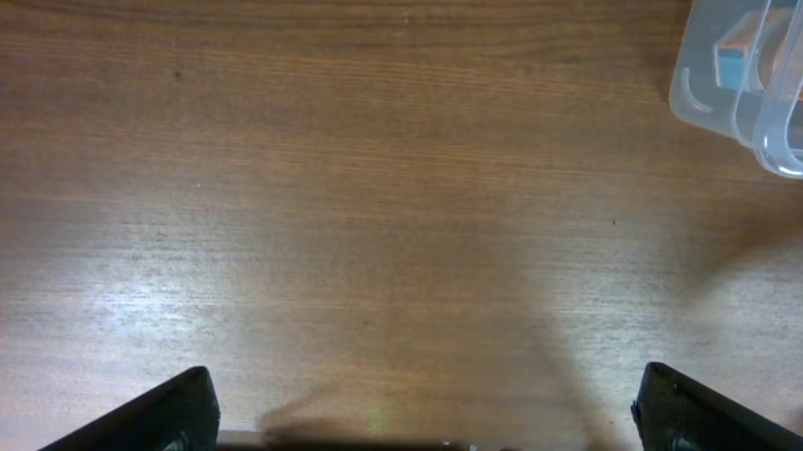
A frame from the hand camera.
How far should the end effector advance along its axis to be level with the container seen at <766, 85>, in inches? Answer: About 4 inches
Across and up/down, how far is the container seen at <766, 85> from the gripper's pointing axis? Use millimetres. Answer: Right 129 millimetres and up 51 millimetres
